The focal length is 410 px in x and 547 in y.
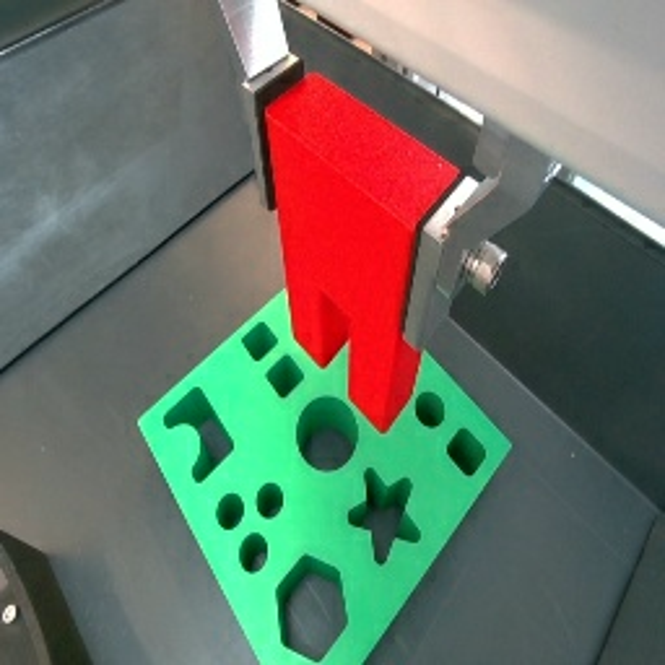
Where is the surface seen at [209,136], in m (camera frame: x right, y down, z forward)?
(-0.154, -0.195, 0.535)

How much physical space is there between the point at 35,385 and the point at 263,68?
16.55 inches

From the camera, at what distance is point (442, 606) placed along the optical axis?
329mm

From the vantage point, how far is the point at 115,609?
0.331 meters

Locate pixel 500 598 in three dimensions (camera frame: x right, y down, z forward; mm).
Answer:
(144, 165, 331)

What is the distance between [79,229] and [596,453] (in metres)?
0.571

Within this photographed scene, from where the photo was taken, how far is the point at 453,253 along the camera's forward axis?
10.6cm

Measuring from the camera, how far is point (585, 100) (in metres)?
0.061

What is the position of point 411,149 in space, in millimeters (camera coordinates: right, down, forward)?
(26, -41, 121)

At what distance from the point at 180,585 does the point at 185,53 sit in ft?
1.535

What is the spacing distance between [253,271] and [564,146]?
0.440 metres

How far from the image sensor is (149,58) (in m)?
0.493

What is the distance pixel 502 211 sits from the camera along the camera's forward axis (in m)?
0.095

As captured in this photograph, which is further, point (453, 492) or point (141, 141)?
point (141, 141)

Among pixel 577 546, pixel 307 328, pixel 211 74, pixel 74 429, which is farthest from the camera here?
pixel 211 74

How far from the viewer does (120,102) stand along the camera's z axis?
1.570ft

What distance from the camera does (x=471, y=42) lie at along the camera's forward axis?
0.070m

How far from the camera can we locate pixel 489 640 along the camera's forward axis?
1.043 ft

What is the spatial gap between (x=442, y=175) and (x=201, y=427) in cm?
34.1

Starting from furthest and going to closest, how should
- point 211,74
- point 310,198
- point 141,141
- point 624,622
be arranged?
point 211,74 > point 141,141 > point 624,622 > point 310,198

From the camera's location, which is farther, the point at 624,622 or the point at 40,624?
the point at 624,622

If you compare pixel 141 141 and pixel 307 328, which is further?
pixel 141 141

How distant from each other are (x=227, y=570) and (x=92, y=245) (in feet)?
1.088
